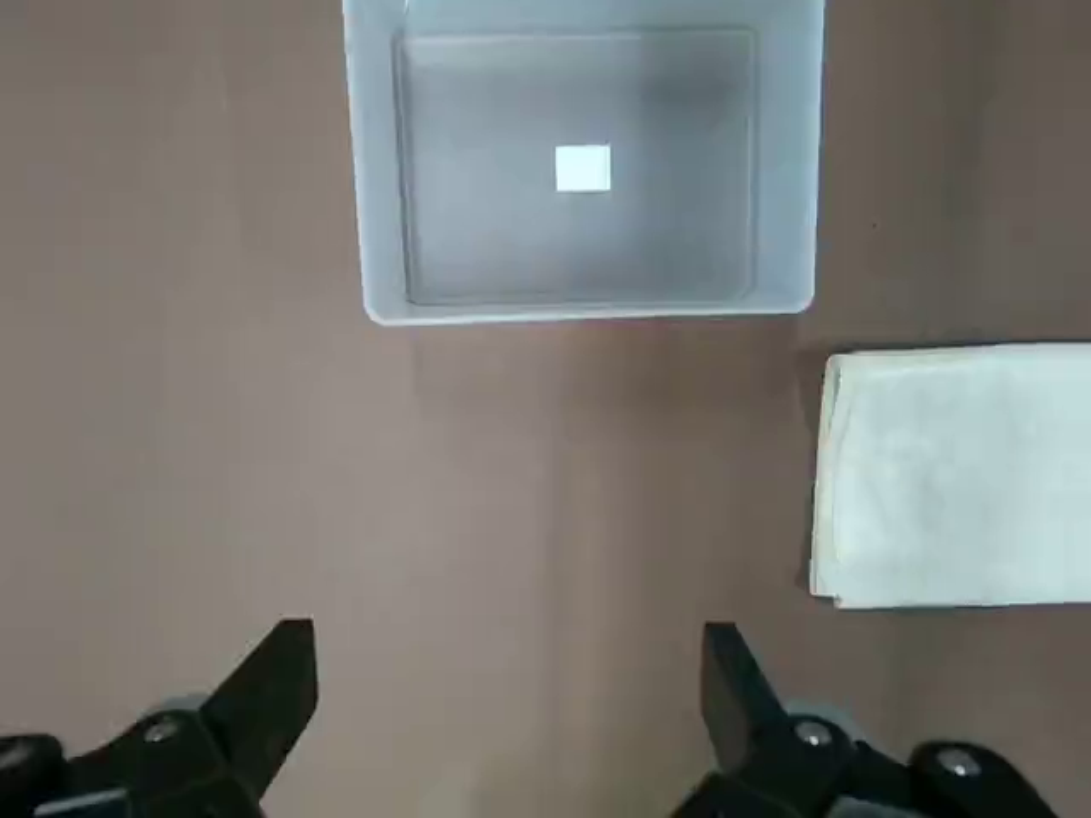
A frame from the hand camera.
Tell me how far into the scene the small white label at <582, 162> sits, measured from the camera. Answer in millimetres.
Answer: 554mm
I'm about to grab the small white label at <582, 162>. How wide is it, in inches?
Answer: 1.8in
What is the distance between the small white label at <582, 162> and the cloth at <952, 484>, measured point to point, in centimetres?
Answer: 43.4cm
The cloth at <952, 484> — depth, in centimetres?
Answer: 59.0cm
